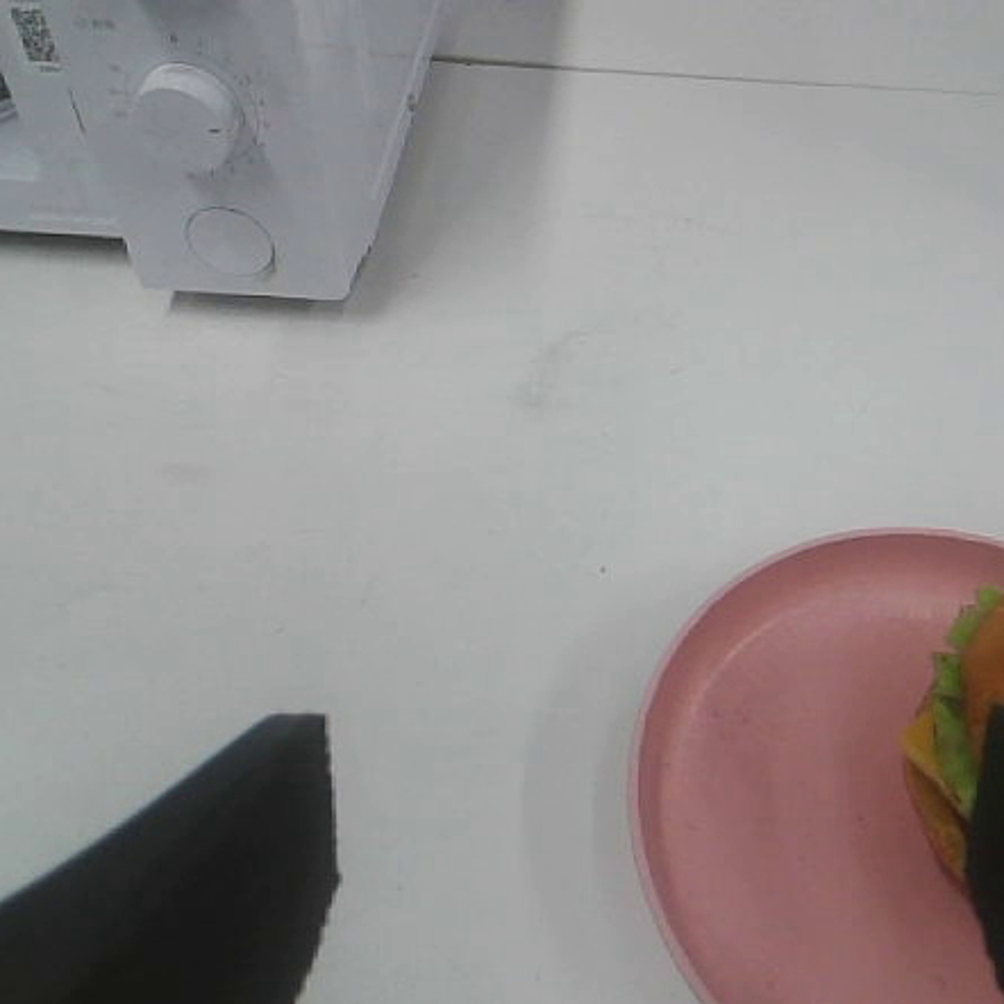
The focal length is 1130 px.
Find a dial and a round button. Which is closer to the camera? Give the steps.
Dial: at (187, 114), depth ≈ 42.5 cm
Round button: at (230, 237), depth ≈ 48.7 cm
Compare the depths: 42.5 < 48.7
Closer to the camera: dial
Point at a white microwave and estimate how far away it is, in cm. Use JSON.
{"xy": [266, 139], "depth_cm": 45.1}
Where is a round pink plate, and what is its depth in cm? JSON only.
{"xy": [777, 771], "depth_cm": 37.6}
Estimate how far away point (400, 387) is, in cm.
50.1
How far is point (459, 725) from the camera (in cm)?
39.1
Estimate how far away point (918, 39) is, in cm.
73.2
